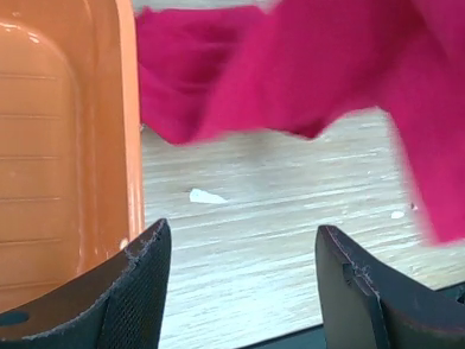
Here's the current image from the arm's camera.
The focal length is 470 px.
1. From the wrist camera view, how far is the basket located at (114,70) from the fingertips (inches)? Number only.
6.0
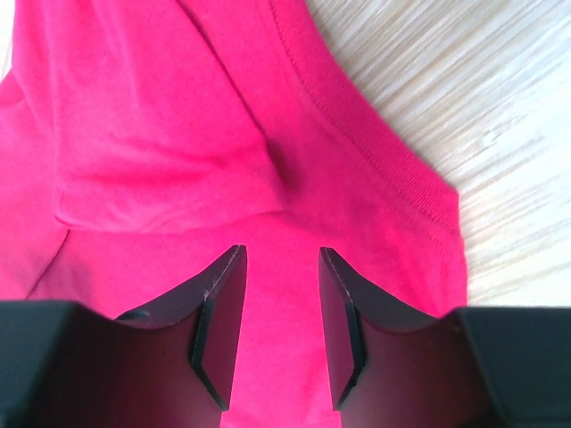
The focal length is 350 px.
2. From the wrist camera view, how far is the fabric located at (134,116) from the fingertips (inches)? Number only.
4.7
